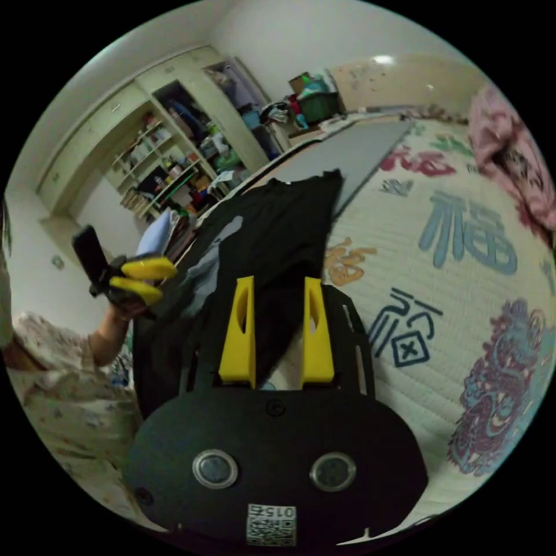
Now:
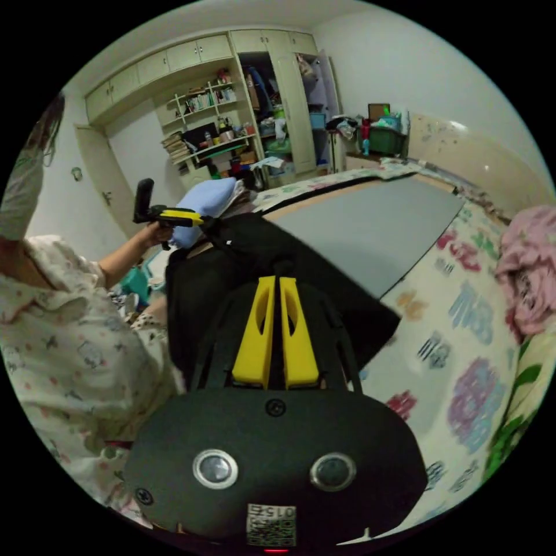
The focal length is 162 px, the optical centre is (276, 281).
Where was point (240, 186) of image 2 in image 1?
[175, 215]
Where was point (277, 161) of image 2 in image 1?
[228, 174]
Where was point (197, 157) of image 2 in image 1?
[157, 202]
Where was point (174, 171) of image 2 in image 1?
[142, 224]
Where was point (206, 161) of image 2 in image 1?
[167, 202]
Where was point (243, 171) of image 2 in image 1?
[204, 197]
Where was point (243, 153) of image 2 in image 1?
[197, 181]
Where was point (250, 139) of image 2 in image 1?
[197, 165]
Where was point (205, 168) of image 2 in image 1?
[169, 209]
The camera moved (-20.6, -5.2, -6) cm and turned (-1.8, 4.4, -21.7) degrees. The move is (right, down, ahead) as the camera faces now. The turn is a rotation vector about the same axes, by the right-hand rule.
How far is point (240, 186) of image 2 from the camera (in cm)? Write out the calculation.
In image 1: (175, 215)
Lens distortion: too large to triangulate
Depth by eye ≈ 65.6 cm
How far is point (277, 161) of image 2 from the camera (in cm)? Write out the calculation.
In image 1: (228, 174)
Lens distortion: too large to triangulate
Depth by eye ≈ 179.6 cm
